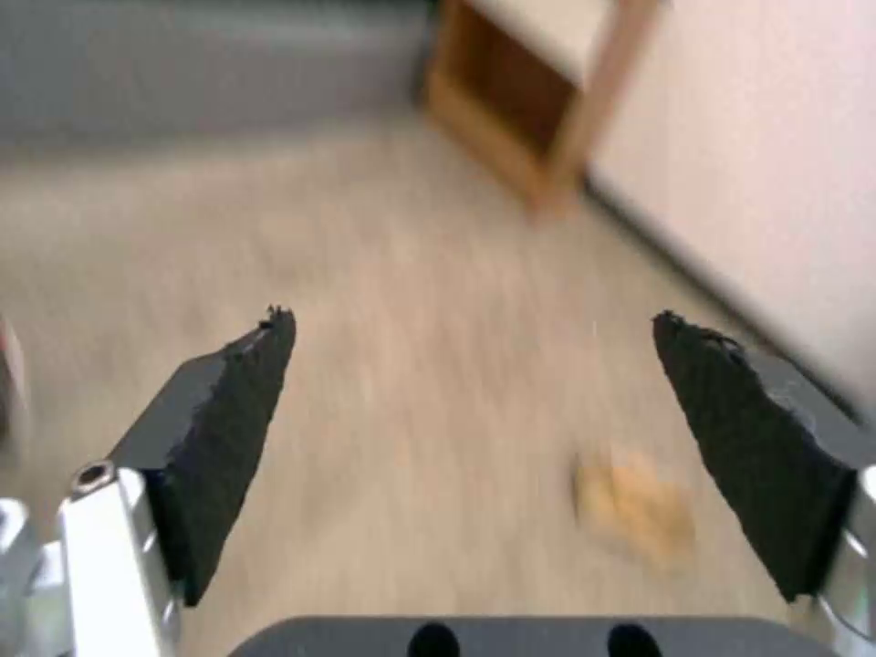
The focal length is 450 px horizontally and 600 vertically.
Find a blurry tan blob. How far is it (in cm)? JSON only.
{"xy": [637, 507], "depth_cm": 63.5}
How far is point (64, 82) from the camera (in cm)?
63.5
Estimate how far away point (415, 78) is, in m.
1.115
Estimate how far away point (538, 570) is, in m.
0.525
